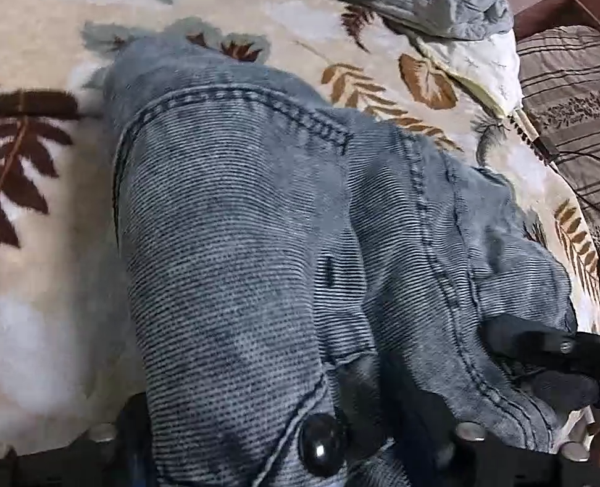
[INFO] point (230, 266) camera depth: 3.8in
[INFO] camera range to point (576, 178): 23.0in
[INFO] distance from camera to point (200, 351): 3.5in
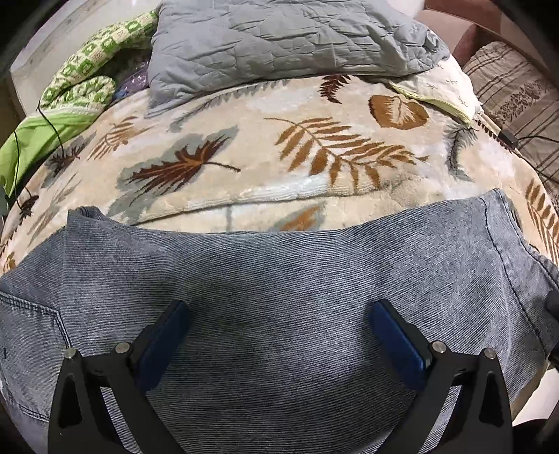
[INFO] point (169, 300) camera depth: 4.2in
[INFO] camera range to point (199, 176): 7.1in
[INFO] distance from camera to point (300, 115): 9.4in
